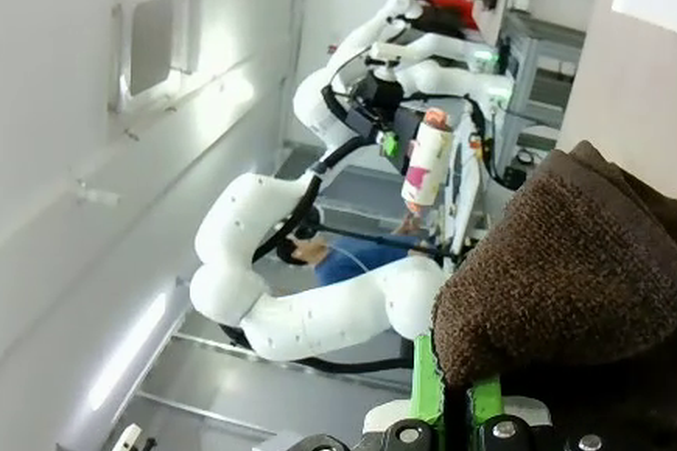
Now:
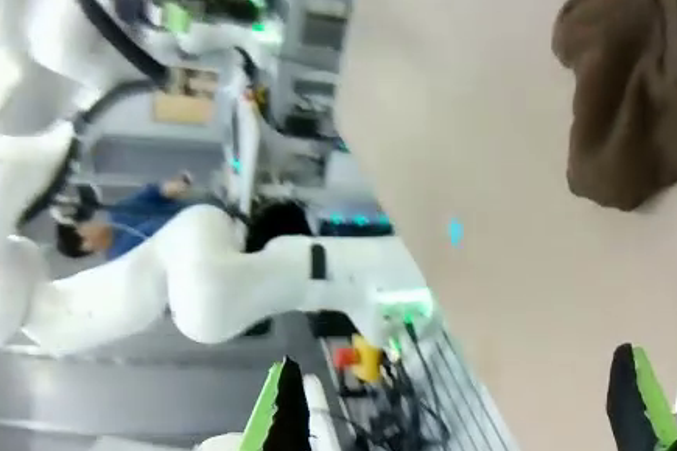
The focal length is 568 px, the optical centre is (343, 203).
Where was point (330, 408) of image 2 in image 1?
hidden
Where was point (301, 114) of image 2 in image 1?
[520, 166]
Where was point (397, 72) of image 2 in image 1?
[604, 147]
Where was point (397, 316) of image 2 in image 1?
hidden
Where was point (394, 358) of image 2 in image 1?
hidden
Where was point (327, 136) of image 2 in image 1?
hidden
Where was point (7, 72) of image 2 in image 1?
[242, 90]
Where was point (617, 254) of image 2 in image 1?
out of view
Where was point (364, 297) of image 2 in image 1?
hidden
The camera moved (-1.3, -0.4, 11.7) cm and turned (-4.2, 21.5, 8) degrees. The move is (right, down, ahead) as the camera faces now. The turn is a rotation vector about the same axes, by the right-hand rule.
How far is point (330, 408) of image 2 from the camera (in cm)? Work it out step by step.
Match in image 1: hidden, so can't triangulate
Estimated depth ≈ 105.1 cm
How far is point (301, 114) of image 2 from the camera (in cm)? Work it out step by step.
Match in image 1: (520, 166)
Lens distortion: small
Without the rotation = (520, 166) rotated by (4.2, -21.5, -8) degrees = (293, 117)
Disparity in x = 293 - 301 = -8 px, too small to triangulate
Estimated depth ≈ 222.8 cm
